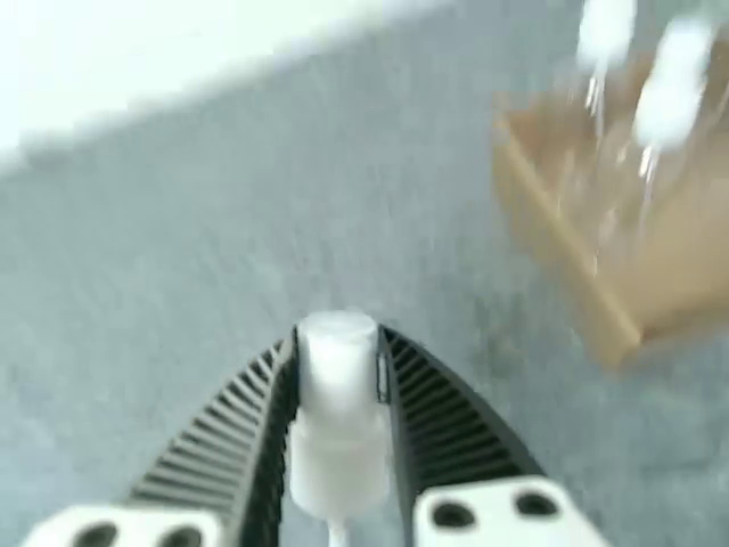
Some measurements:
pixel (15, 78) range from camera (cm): 47.7
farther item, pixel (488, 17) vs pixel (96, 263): pixel (488, 17)
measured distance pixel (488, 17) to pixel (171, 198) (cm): 35.3
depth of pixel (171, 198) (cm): 46.1
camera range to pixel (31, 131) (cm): 51.8
